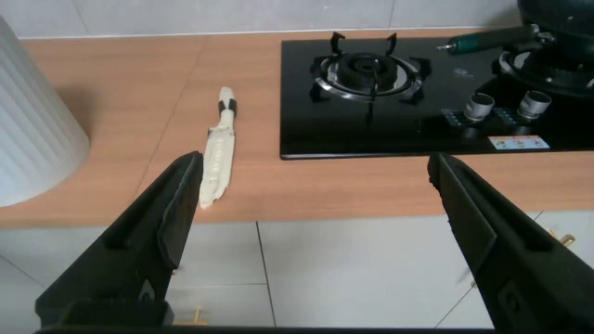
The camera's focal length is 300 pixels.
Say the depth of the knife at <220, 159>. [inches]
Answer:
about 15.9 inches
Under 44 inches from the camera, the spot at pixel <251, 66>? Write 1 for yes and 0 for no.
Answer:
1
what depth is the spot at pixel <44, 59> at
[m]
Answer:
about 0.634 metres
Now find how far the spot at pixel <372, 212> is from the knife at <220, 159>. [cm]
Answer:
about 20.9 centimetres
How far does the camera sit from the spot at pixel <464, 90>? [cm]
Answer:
about 52.7 centimetres
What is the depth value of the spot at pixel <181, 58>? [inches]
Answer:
about 24.5 inches
